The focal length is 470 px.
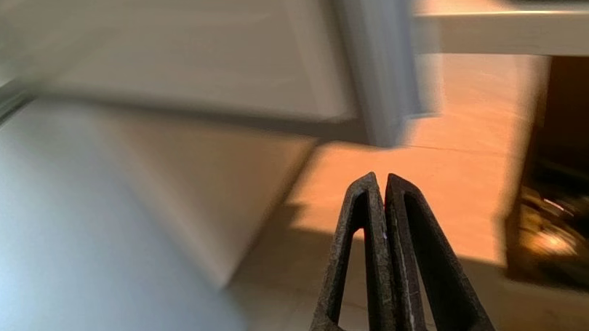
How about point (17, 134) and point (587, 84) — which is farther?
point (587, 84)

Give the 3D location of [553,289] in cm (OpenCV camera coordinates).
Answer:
(53.8, 25.7, 90.1)

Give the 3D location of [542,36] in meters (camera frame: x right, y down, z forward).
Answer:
(0.208, -0.109, 0.380)

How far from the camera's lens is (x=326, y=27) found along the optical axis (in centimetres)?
35.4

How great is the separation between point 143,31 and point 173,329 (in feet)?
2.41

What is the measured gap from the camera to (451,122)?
5.416 ft

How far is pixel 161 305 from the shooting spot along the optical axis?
955 millimetres

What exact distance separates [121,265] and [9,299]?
0.641 feet

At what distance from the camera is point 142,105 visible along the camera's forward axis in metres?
0.52

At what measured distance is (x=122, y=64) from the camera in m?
0.47

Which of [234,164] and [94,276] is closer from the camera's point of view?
[94,276]

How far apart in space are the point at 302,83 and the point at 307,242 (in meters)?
1.09

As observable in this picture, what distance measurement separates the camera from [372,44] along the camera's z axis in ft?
1.16

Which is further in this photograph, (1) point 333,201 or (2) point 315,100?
(1) point 333,201

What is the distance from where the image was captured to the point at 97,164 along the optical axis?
2.720 feet

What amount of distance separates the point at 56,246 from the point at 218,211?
483mm

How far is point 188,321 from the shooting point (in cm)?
102.6
